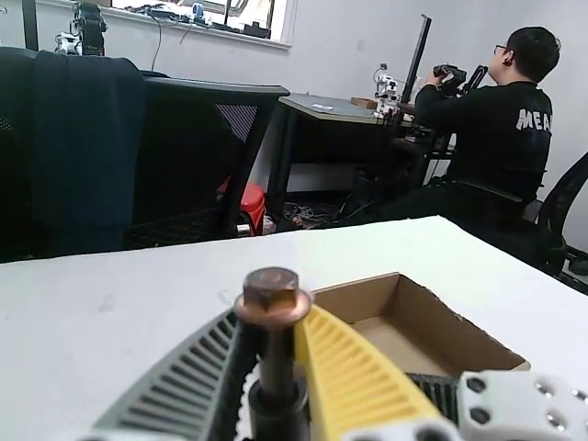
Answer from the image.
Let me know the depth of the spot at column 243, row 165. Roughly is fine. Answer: Close to 0.85 metres.
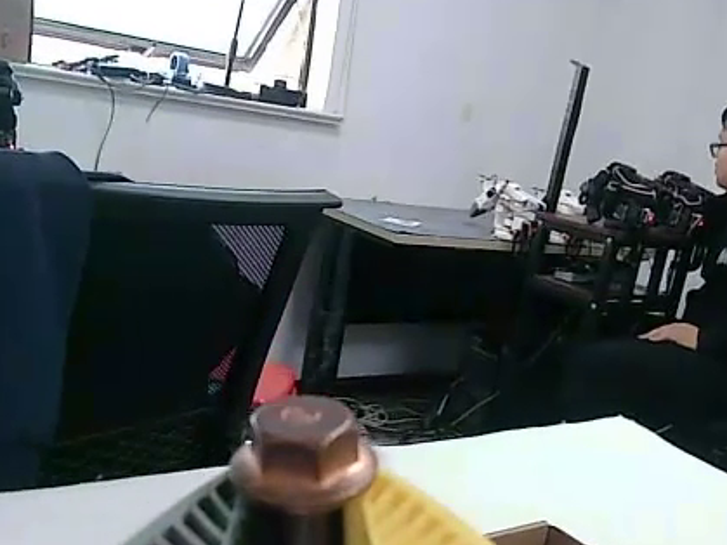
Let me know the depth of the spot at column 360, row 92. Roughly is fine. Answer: Close to 2.75 metres.
